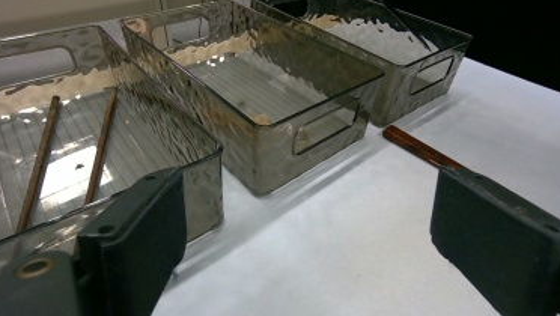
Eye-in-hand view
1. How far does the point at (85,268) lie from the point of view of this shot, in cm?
6.5
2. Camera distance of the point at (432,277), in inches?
9.2
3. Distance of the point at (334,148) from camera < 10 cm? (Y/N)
N
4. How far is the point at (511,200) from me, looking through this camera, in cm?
7.3
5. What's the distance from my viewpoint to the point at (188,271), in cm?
22.9
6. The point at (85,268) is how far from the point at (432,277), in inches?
9.2
